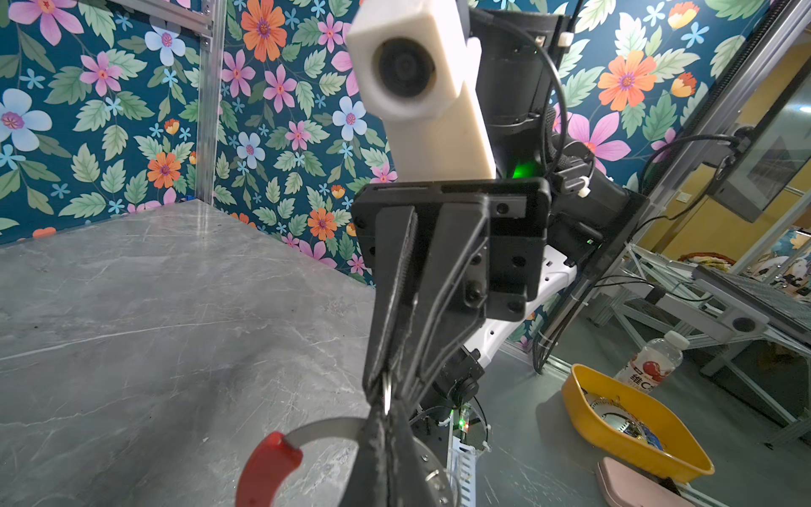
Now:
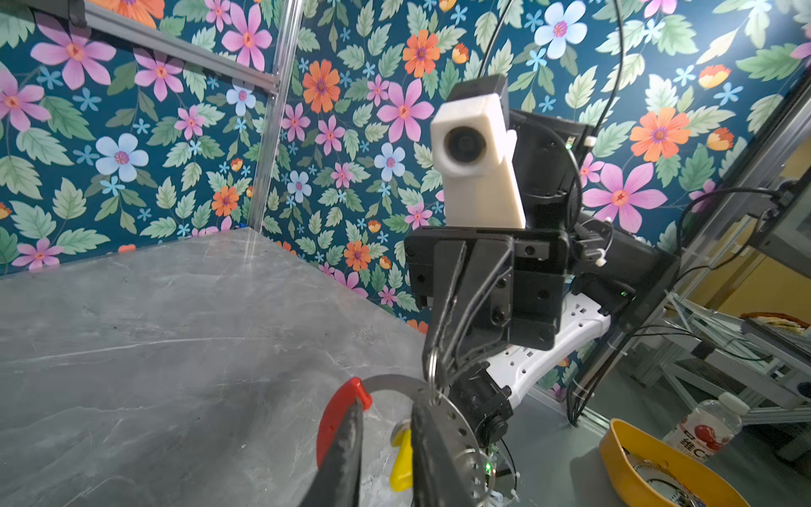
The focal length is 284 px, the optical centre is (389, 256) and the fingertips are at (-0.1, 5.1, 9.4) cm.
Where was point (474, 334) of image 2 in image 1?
[447, 321]
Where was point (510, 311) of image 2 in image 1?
[486, 287]
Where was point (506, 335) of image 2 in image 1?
[482, 313]
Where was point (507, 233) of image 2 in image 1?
[476, 189]
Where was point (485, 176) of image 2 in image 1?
[439, 117]
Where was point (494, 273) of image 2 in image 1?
[467, 251]
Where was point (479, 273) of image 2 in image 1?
[447, 254]
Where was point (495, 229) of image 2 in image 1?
[458, 182]
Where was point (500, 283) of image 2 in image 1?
[475, 260]
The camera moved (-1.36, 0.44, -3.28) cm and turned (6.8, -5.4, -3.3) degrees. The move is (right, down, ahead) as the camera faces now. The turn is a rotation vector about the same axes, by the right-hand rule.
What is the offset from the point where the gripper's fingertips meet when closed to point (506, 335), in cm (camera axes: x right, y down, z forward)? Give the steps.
Same point in image 1: (482, 313)
Lens distortion: small, but non-square pixels can throw off triangulation
Estimated depth ~ 17.7 cm
Right of the camera ~ 7.3 cm
Down from the camera ~ 4.6 cm
Offset = (right, down, depth) - fingertips = (7.3, 4.6, 17.7) - (-0.1, 5.1, 9.4) = (7.4, -0.5, 8.3) cm
Between the fingers? no
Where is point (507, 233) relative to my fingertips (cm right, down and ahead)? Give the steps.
Same point in image 1: (476, 189)
Lens distortion: small
With the camera's turn undone = (476, 189) rotated by (-6.8, 5.4, 3.3) degrees = (507, 228)
Shift in y = 228 - 233 = -5 px, too small to triangulate
Estimated depth ~ 18.3 cm
Right of the camera = (x - centre x) * depth / focal length = (507 - 389) * 18.3 / 284 = 7.6 cm
Down from the camera = (y - centre y) * depth / focal length = (233 - 256) * 18.3 / 284 = -1.5 cm
Offset = (right, down, depth) - fingertips = (7.6, -1.5, 18.3) - (-0.1, 5.1, 9.4) = (7.7, -6.6, 8.9) cm
Between the fingers? no
